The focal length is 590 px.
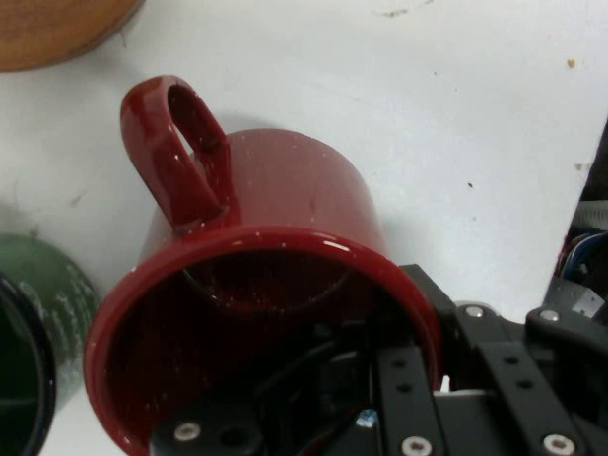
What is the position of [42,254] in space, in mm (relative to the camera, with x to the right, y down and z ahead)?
(-103, 11, 237)

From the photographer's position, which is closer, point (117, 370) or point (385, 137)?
point (117, 370)

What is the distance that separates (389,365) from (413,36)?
177 millimetres

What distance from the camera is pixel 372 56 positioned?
0.257m

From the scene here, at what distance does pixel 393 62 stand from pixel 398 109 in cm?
2.0

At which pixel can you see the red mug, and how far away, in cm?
(273,221), 13.5 cm

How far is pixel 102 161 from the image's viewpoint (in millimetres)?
255

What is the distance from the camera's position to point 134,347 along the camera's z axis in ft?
0.587

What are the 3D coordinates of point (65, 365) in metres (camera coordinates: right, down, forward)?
(-0.082, 0.048, 0.207)

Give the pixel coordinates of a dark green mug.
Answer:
(16, 339)

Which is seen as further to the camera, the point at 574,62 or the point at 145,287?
the point at 574,62

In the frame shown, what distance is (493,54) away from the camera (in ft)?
0.851

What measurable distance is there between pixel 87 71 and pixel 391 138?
5.19 inches

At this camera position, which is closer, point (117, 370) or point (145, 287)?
point (145, 287)

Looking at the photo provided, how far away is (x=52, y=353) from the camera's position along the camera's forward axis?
0.627ft

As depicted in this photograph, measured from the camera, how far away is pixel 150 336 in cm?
19.0

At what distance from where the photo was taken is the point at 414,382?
115 mm

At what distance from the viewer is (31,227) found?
256 mm

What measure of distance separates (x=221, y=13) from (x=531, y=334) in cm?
18.1
